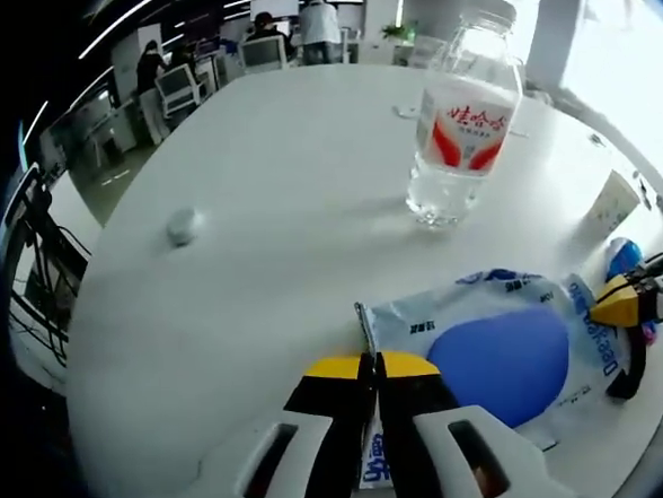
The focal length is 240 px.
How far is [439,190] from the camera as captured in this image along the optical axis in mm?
144

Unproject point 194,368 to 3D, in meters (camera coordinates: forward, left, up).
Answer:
(0.122, 0.091, -0.075)

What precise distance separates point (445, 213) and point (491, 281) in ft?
0.195

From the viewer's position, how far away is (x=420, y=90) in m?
0.441

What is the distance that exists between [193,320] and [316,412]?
123 mm

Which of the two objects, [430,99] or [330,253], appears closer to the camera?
[430,99]

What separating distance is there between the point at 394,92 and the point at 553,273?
1.517ft

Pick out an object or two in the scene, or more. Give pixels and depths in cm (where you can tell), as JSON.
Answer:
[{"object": "clear water bottle", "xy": [462, 114]}, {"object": "white bench", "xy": [262, 300], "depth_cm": 15.0}, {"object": "blue-and-clear wipes pack", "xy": [487, 346]}, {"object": "small bottle cap", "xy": [183, 224], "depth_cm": 18.3}]

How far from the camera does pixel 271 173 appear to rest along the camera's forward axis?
0.238 m

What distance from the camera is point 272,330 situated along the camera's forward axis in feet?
0.453

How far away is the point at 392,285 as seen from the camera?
15.2 centimetres

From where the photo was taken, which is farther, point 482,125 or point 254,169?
point 254,169

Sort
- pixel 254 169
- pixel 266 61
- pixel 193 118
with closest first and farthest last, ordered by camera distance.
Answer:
pixel 254 169 → pixel 193 118 → pixel 266 61

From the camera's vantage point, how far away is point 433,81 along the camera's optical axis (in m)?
0.100

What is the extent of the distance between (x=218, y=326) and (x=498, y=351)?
176 mm

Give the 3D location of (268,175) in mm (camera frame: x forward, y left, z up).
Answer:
(235, 66, 75)

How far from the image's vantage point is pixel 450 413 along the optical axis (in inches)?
2.09

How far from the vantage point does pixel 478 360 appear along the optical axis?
0.342ft
